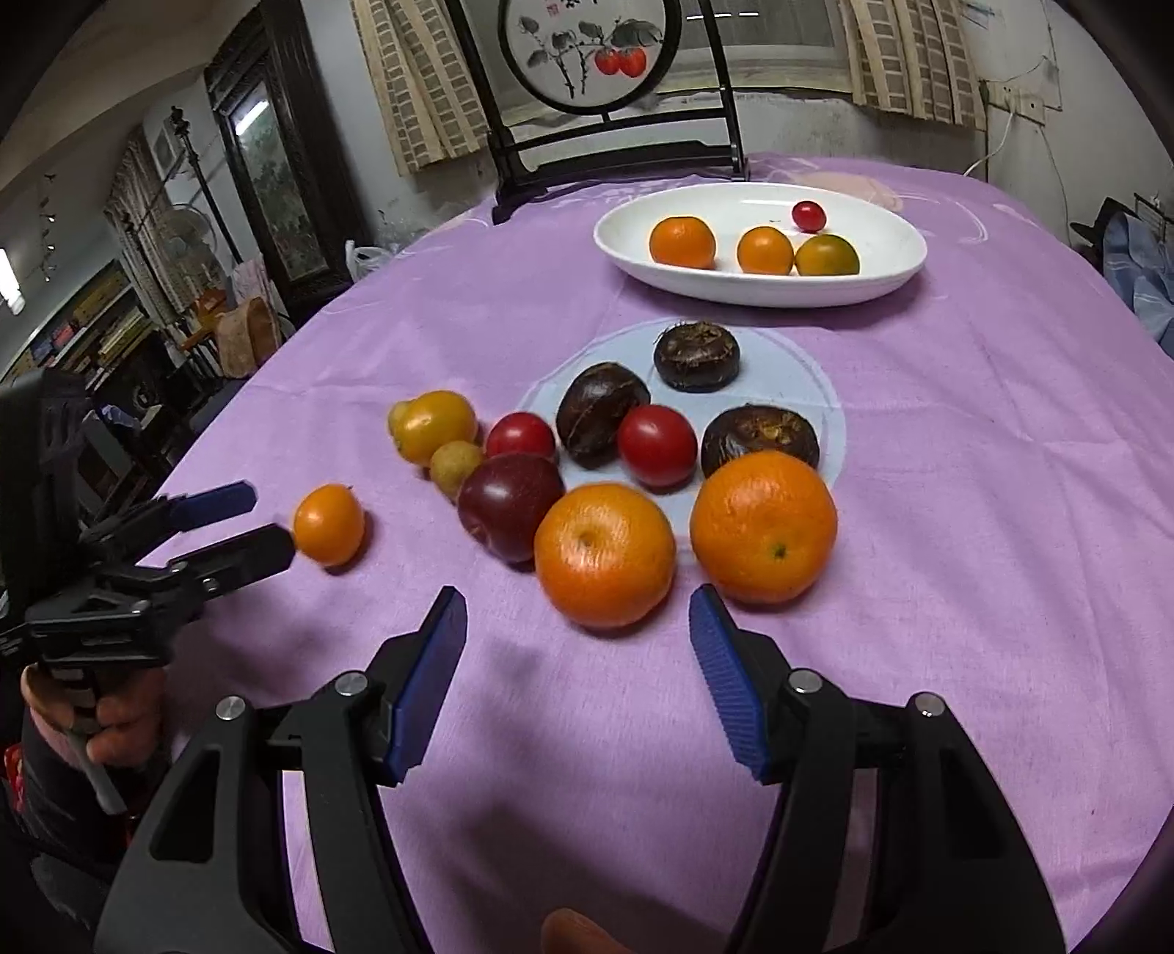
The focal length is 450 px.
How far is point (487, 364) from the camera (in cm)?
27.3
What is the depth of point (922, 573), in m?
0.115
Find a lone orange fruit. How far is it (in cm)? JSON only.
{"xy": [329, 523], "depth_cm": 17.4}
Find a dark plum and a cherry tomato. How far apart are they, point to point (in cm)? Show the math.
Dark plum: at (509, 505), depth ≈ 14.7 cm
Cherry tomato: at (809, 215), depth ≈ 29.8 cm
Offset in the image plane ≈ 31.7 cm
Depth offset = 29.8 - 14.7 = 15.1 cm
Straight-line distance = √(offset in the image plane² + depth offset²) = √(31.7² + 15.1²) = 35.1 cm
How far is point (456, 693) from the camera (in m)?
0.134
